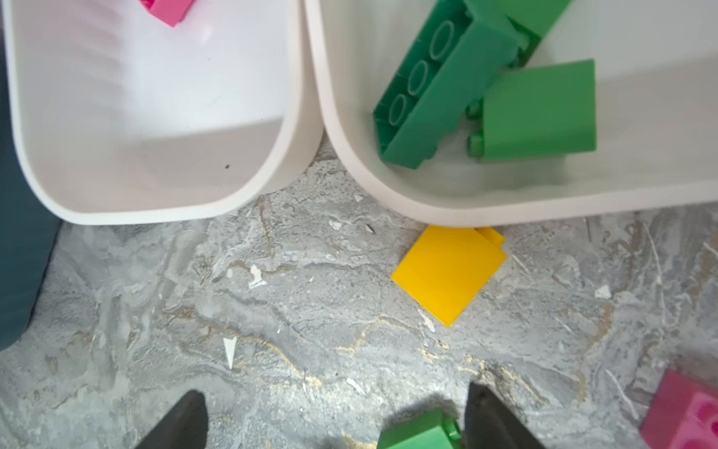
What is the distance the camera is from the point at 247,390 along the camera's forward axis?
21.5 cm

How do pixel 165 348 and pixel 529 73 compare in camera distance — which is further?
pixel 165 348

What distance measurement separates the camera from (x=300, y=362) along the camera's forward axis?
205 mm

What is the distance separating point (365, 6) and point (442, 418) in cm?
19.7

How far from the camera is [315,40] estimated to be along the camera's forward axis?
4.79 inches

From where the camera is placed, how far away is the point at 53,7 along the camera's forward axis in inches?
6.86

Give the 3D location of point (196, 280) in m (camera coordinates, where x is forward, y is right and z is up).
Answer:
(0.219, -0.108, -0.034)

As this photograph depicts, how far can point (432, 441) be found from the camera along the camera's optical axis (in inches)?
6.89

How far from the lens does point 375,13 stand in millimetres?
175

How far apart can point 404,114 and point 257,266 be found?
0.12 m

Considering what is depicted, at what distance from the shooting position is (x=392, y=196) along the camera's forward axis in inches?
4.74

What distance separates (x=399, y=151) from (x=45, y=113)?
7.48 inches

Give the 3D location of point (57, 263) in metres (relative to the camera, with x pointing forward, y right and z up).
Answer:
(0.248, -0.234, -0.028)

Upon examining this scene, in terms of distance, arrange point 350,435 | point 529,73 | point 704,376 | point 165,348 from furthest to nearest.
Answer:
point 165,348
point 350,435
point 704,376
point 529,73

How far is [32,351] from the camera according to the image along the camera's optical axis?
26.1 centimetres

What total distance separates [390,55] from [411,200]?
9.4 centimetres

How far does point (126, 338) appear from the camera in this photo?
0.24 metres

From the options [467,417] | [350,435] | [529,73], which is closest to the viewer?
[467,417]

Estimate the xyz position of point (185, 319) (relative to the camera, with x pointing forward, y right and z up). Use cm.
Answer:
(22.3, -11.7, -5.9)

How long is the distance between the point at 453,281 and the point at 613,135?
3.70 inches

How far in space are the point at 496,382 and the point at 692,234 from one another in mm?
104

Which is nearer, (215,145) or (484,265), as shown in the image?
(484,265)
